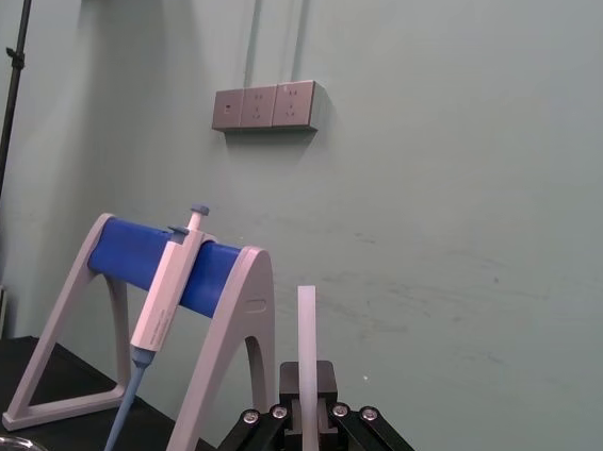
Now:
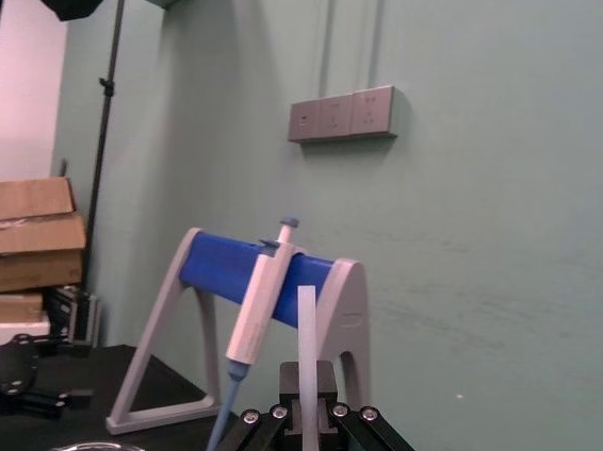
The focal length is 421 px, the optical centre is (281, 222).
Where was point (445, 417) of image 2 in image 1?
[352, 398]
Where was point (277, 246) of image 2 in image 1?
[186, 233]
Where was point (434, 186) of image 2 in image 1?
[349, 180]
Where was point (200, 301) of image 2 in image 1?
[112, 289]
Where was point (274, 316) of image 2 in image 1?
[181, 303]
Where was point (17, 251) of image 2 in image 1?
out of view
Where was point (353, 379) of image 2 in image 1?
[257, 363]
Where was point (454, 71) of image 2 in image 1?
[371, 71]
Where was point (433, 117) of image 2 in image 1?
[350, 114]
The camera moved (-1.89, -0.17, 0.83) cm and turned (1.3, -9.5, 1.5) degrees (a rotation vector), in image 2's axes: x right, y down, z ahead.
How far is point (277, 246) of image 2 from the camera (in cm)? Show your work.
Match in image 1: (186, 233)
Lens distortion: small
Corrected for the turn = (186, 233) rotated by (-1.3, 9.5, -1.5) degrees = (258, 244)
Disparity in x = 258 - 277 = -19 px
Pixels from centre = 258 - 281 = -23 px
Depth = (focal length · move right - pixels from centre · move ahead) / disparity = (421 · (-1.89) - (-23) · 0.83) / (-19) = (-795.69 - (-19.09)) / (-19) = -776.6 / (-19) = 40.9 cm
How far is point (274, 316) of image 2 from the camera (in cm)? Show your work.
Match in image 1: (181, 303)
Lens distortion: small
Corrected for the turn = (181, 303) rotated by (-1.3, 9.5, -1.5) degrees = (255, 312)
Disparity in x = 255 - 274 = -19 px
Pixels from centre = 255 - 281 = -26 px
Depth = (focal length · move right - pixels from centre · move ahead) / disparity = (421 · (-1.89) - (-26) · 0.83) / (-19) = (-795.69 - (-21.58)) / (-19) = -774.11 / (-19) = 40.7 cm
